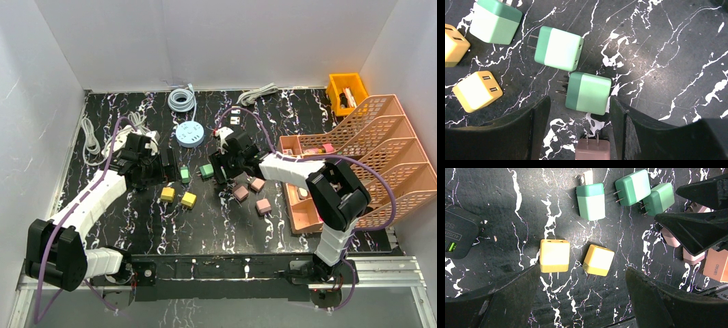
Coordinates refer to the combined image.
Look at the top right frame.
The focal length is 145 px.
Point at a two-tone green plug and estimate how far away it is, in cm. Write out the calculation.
Position in the image: (588, 93)
Endpoints: (578, 110), (586, 73)
Span in pixels = √((586 − 578)² + (110 − 73)²) = 38 px
Physical span ≈ 4.2 cm
Distance = focal length × physical span / span in pixels = 145 × 4.2 / 38 = 16.0 cm
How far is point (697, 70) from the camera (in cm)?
15.8
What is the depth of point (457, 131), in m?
0.042
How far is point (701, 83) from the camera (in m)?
0.159
